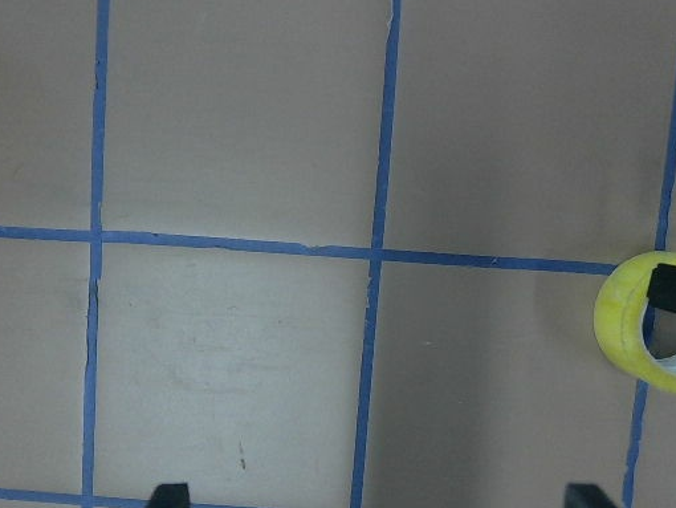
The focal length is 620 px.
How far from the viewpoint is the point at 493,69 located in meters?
0.497

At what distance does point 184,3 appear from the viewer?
1.607ft

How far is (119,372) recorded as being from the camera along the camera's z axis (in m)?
0.528

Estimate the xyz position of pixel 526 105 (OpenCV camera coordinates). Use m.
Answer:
(0.151, -0.119, 0.501)

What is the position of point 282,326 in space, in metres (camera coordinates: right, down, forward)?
(-0.047, 0.062, 0.523)

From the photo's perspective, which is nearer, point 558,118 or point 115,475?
point 558,118

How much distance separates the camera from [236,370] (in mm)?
528

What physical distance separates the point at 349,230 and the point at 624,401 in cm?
28.3

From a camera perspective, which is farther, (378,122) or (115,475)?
(115,475)

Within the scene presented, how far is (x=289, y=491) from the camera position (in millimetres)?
542

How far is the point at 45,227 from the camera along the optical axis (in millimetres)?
513

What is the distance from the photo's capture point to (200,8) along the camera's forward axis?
0.490 meters

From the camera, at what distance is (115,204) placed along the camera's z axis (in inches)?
20.13

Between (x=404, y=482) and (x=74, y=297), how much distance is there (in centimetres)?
32.6

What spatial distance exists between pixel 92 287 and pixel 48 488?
0.621 feet

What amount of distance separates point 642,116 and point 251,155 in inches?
12.43

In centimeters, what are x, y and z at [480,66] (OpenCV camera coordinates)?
(11.3, -14.8, 49.7)

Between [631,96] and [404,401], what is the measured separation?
0.310m

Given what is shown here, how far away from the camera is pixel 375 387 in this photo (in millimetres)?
531

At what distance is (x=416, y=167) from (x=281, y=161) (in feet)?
0.361
